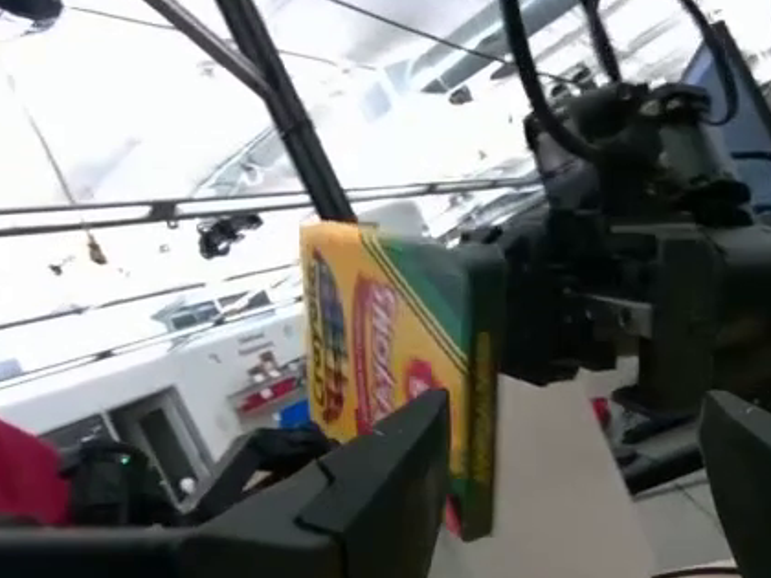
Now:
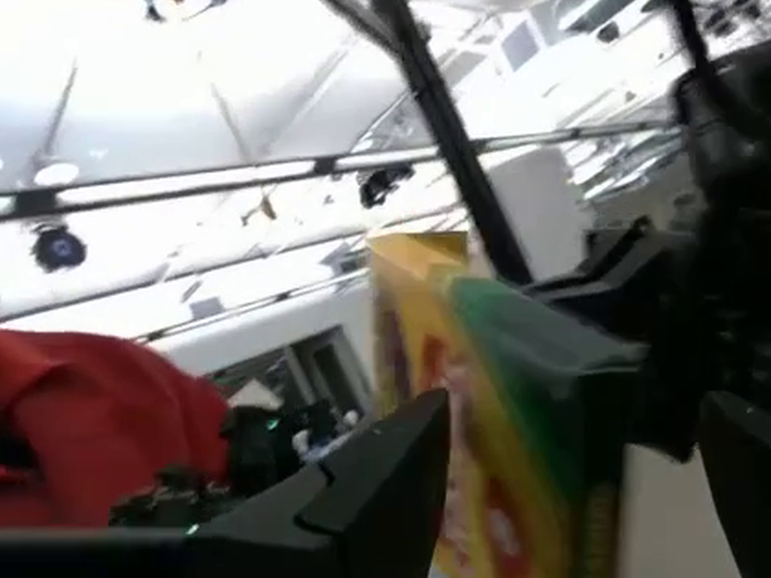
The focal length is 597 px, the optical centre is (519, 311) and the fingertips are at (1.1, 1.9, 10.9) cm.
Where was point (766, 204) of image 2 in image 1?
[591, 205]
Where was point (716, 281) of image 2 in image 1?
[560, 255]
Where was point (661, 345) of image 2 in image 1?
[518, 298]
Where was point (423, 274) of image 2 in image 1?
[350, 233]
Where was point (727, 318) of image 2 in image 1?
[567, 279]
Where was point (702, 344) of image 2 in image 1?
[551, 299]
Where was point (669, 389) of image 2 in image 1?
[524, 329]
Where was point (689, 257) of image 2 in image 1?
[540, 241]
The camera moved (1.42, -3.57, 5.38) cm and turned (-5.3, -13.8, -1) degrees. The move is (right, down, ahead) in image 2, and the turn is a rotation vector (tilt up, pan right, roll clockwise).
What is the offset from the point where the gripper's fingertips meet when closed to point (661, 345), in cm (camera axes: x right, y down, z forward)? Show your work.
In image 1: (518, 298)
Lens distortion: small
Without the rotation = (518, 298) rotated by (5.3, 13.8, 1) degrees = (666, 242)
Parallax in y = 242 - 345 = -103 px
Pixels from centre = 242 - 311 = -69 px
Depth = (focal length · move down - pixels from centre · move ahead) / parallax = (597 · (-3.57) - (-69) · 5.38) / (-103) = (-2131.29 - (-371.22)) / (-103) = -1760.07 / (-103) = 17.1 cm
Right of the camera = (x - centre x) · depth / focal length = (661 - 519) · 17.1 / 597 = 4.1 cm
Down from the camera = (y - centre y) · depth / focal length = (345 - 311) · 17.1 / 597 = 1.0 cm
From the fingertips = (right, down, depth) - fingertips = (4.1, 1.0, 17.1) - (1.1, 1.9, 10.9) = (3.0, -0.9, 6.2) cm
Between the fingers? no
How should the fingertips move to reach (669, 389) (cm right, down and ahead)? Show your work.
In image 1: (524, 329)
Lens distortion: small
Without the rotation = (524, 329) rotated by (5.3, 13.8, 1) degrees = (671, 275)
Parallax in y = 275 - 389 = -114 px
Pixels from centre = 275 - 311 = -36 px
Depth = (focal length · move down - pixels from centre · move ahead) / parallax = (597 · (-3.57) - (-36) · 5.38) / (-114) = (-2131.29 - (-193.68)) / (-114) = -1937.61 / (-114) = 17.0 cm
Right of the camera = (x - centre x) · depth / focal length = (669 - 519) · 17.0 / 597 = 4.3 cm
Down from the camera = (y - centre y) · depth / focal length = (389 - 311) · 17.0 / 597 = 2.2 cm
From the fingertips = (right, down, depth) - fingertips = (4.3, 2.2, 17.0) - (1.1, 1.9, 10.9) = (3.2, 0.3, 6.1) cm
Between the fingers? no
